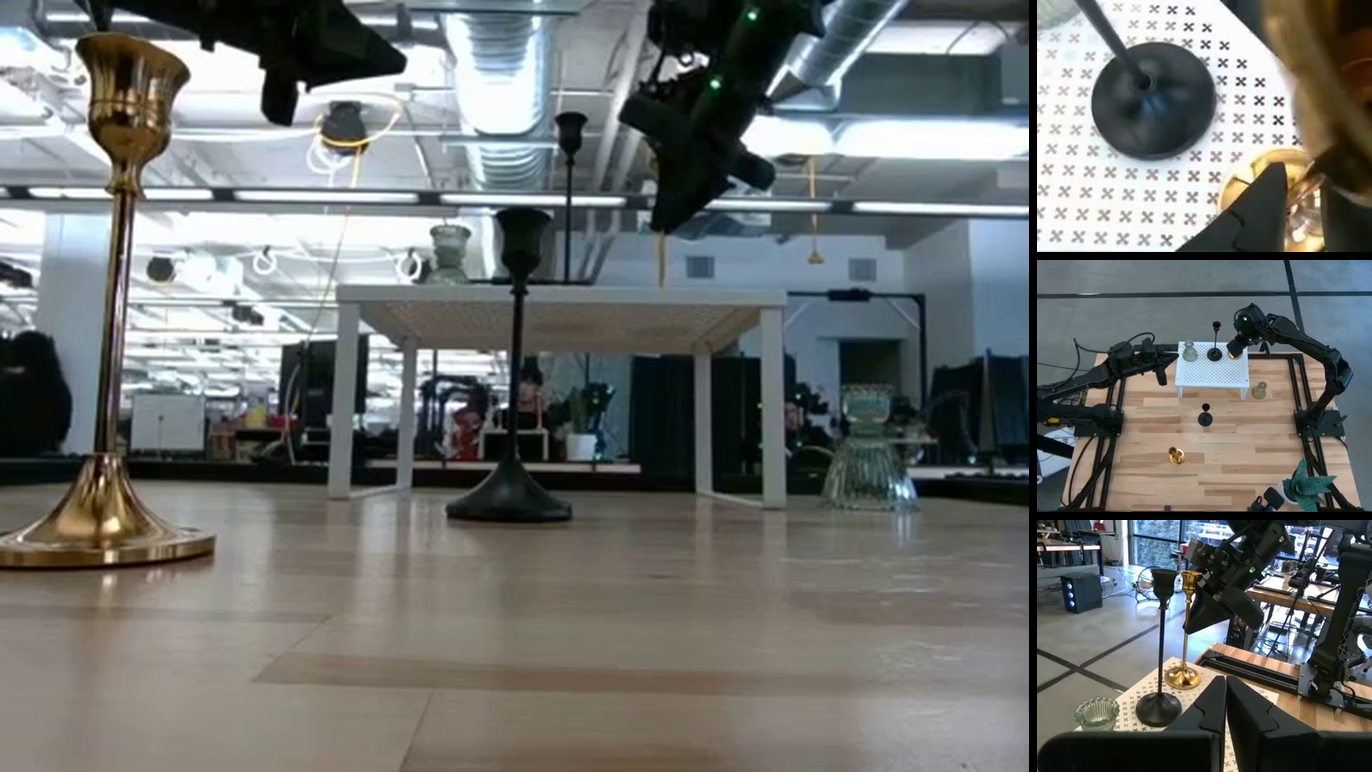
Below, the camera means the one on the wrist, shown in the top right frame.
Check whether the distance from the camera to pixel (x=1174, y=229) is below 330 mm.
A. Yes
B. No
A.
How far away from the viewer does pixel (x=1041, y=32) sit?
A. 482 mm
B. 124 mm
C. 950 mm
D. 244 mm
D.
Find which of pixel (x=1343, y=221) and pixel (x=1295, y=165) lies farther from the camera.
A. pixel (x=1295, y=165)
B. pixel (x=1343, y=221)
A.
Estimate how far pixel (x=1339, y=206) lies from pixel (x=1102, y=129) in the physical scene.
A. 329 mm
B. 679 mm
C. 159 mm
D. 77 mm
C.
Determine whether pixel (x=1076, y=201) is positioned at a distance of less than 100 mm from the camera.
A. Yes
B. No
B.
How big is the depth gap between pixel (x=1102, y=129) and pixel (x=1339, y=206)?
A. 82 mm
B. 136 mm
B.
